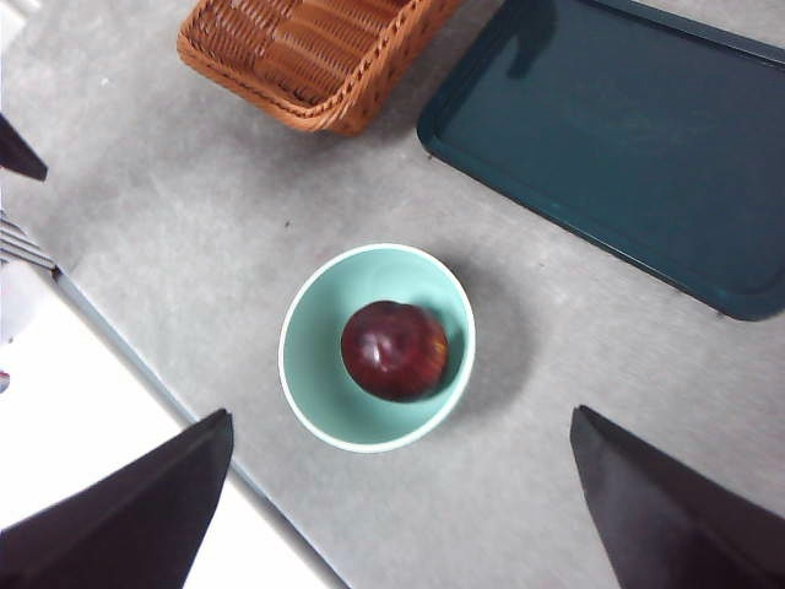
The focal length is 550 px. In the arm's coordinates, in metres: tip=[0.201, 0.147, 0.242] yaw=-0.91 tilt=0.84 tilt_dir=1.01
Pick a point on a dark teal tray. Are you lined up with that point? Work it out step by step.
Dark teal tray: at (638, 136)
Going straight down, the gripper lands at: (540, 490)
Offset right in the image ≈ 0.081 m
Offset up in the image ≈ 0.210 m
Image right, in the arm's axes = (cos(yaw), sin(yaw)) = (cos(-0.91), sin(-0.91)) = (0.614, -0.790)
Image up, in the arm's axes = (-sin(yaw), cos(yaw)) = (0.790, 0.614)
Move = offset right * image right + offset up * image up = 0.081 * (0.614, -0.790) + 0.210 * (0.790, 0.614) = (0.216, 0.065) m
Target = tip + move = (0.201, 0.147) + (0.216, 0.065) = (0.417, 0.212) m
Distance to move = sqrt(0.216^2 + 0.065^2) = 0.226 m
Lined up (within 0.02 m)? 0.226 >= 0.02, so no
